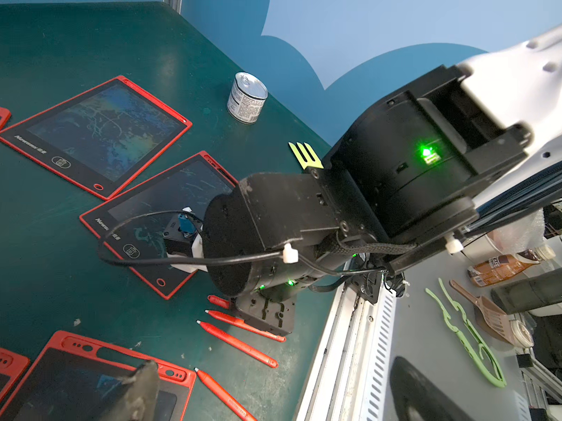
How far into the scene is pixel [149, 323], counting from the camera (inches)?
9.9

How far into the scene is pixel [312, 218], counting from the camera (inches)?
5.1

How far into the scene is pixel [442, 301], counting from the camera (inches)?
21.0

